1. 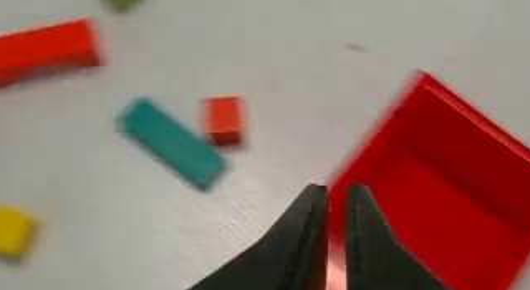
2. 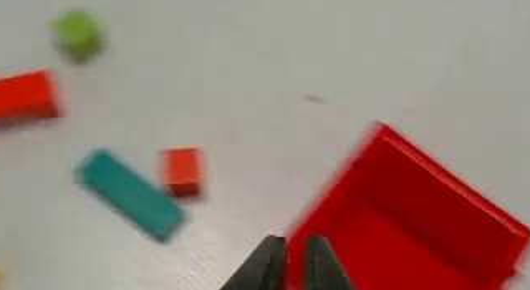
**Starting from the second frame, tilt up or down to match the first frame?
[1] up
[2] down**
[2] down

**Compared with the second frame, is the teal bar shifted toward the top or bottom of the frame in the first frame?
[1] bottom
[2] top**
[2] top

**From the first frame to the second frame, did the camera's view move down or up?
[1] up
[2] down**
[1] up

